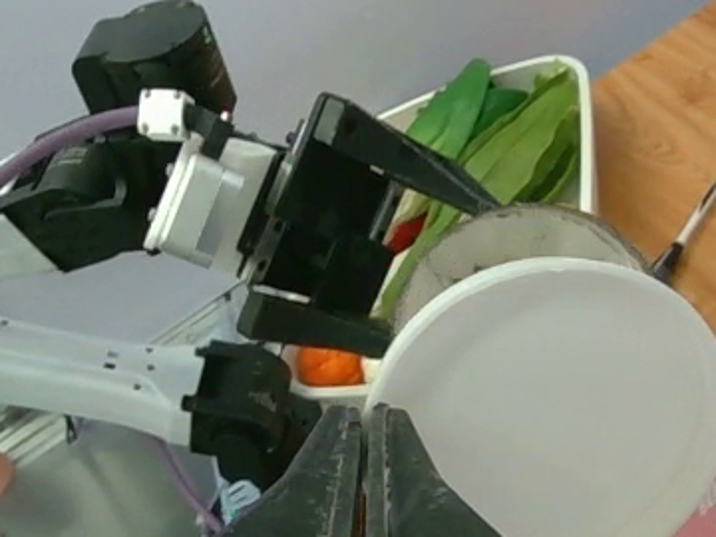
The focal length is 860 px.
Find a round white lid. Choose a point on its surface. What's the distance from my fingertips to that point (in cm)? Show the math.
Where the fingertips would meet: at (331, 424), depth ≈ 14.9 cm
Round white lid: at (557, 380), depth ≈ 14.7 cm
Ahead = object depth - fingertip depth = 14.7 - 14.9 = -0.2 cm
Right of the fingertips ≈ 3.9 cm
Down from the fingertips ≈ -0.8 cm
Straight-line distance = sqrt(ahead^2 + right^2 + down^2) = sqrt((-0.2)^2 + 3.9^2 + (-0.8)^2) = 4.0 cm
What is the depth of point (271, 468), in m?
0.655
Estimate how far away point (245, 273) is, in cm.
40.2
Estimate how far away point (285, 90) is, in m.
0.845
